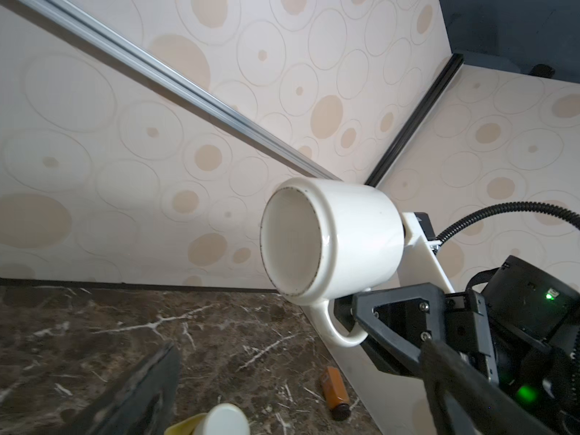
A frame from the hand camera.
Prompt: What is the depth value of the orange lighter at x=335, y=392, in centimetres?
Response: 59.0 centimetres.

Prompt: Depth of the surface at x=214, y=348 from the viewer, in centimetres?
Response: Looks like 55.5 centimetres.

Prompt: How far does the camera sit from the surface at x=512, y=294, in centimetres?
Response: It's about 21.6 centimetres away.

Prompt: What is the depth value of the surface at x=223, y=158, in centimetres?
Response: 56.1 centimetres from the camera.

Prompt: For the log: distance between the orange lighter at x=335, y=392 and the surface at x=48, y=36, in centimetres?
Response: roughly 80.5 centimetres

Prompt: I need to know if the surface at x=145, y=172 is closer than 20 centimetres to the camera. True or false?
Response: false

